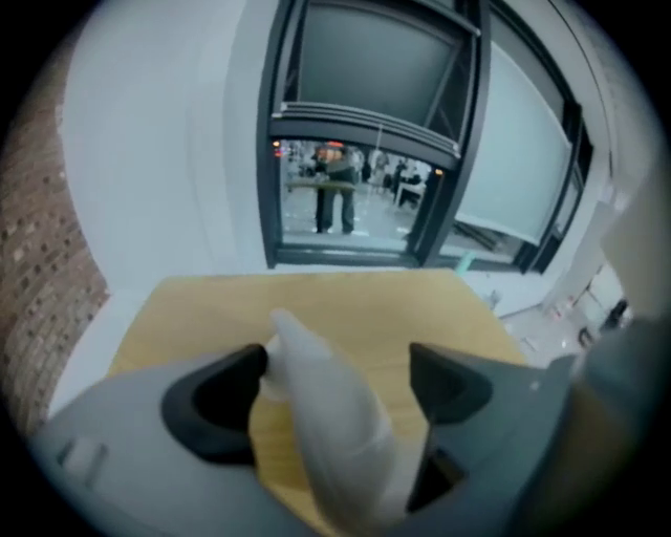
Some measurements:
Checking the spot at pixel <468, 174> against the spot at pixel <252, 136>, the farther from the camera turns out to be the spot at pixel <468, 174>.
Checking the spot at pixel <262, 326> against the spot at pixel <439, 228>, the farther from the camera turns out to be the spot at pixel <439, 228>.
Checking the spot at pixel <328, 245> against the spot at pixel <365, 329>, the farther from the camera turns out to be the spot at pixel <328, 245>.
The range from the camera to the spot at pixel <317, 187> is 1.27 meters.
